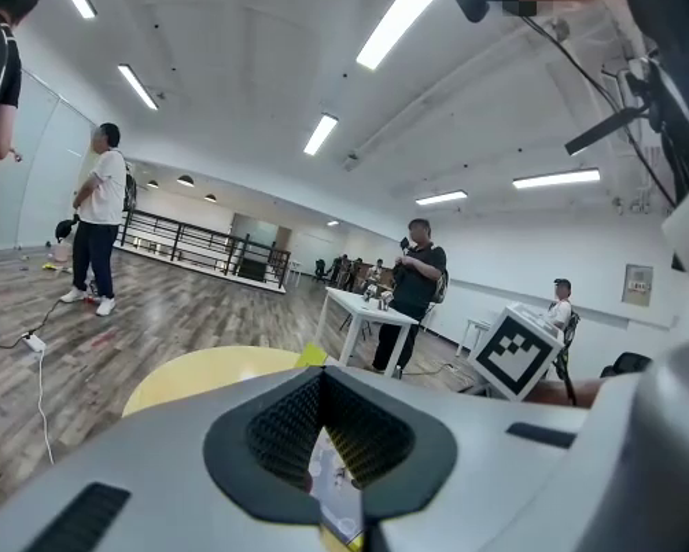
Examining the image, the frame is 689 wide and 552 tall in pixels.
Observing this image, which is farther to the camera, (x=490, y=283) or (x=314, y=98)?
(x=490, y=283)

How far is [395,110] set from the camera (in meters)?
2.652

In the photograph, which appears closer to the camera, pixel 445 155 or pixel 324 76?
pixel 324 76

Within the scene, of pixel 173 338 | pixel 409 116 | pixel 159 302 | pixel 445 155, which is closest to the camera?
pixel 173 338

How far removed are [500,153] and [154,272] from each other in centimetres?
604.3

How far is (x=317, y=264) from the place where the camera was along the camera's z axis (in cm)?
557.0

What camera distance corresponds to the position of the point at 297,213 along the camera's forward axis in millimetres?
5367

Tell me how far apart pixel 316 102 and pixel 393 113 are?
4.207 feet

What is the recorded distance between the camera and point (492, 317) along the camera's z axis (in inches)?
154.62

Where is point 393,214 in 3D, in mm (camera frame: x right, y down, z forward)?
(1315, -1620, 5378)

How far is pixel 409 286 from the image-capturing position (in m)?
1.896

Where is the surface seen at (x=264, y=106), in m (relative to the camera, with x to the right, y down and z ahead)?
(-1.432, -3.186, 3.015)

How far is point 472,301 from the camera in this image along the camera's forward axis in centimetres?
437.7

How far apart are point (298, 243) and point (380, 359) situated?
425.7 cm

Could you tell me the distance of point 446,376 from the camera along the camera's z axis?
2.578 meters

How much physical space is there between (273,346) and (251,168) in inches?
150.77

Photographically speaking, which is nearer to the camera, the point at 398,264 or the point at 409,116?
the point at 398,264

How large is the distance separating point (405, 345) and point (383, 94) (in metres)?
3.278

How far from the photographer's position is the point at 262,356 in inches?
21.52

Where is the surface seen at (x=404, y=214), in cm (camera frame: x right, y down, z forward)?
(165.1, -166.0, 549.5)

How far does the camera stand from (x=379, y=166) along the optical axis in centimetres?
426.2

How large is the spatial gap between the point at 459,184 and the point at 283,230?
4413 millimetres

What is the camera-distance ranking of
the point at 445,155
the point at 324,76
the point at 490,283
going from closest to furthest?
the point at 324,76
the point at 445,155
the point at 490,283
